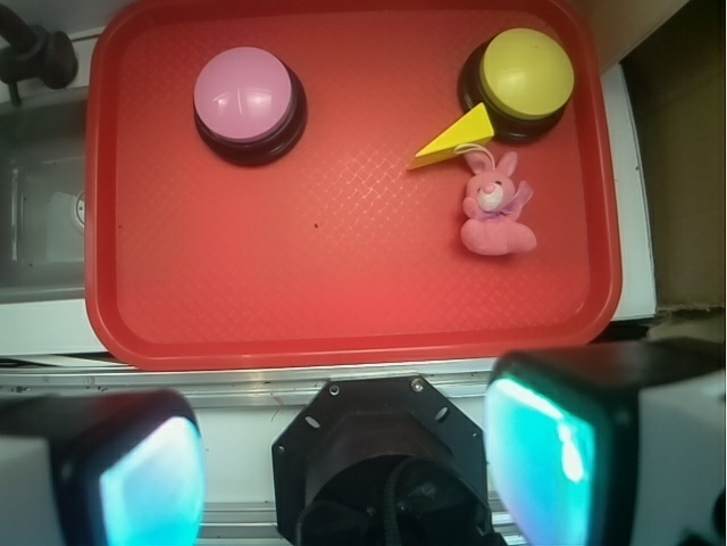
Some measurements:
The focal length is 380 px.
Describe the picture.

A robot gripper's view looks down on a red tray holding a pink button, a yellow button, a yellow wedge and a small pink plush bunny.

What depth would a depth sensor at the camera report for the spot at (x=584, y=231) (millimetres)? Answer in JSON.

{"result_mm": 301}

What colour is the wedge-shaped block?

The wedge-shaped block is yellow.

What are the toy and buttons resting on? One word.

Tray

Depth of the bunny at (x=496, y=211) from the viewer (millimetres)? Answer in JSON.

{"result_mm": 267}

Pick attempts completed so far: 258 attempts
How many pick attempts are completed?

258 pick attempts have been completed so far.

